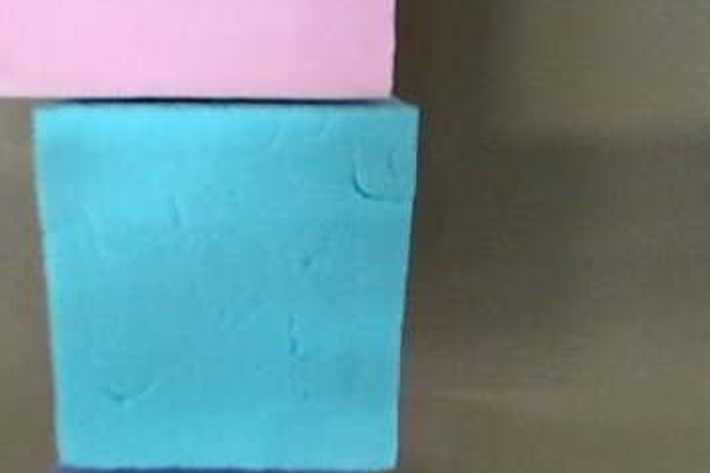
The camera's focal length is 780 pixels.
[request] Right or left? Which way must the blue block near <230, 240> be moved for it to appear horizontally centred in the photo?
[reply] Right.
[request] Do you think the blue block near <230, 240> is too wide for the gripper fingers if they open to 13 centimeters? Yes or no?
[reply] No.
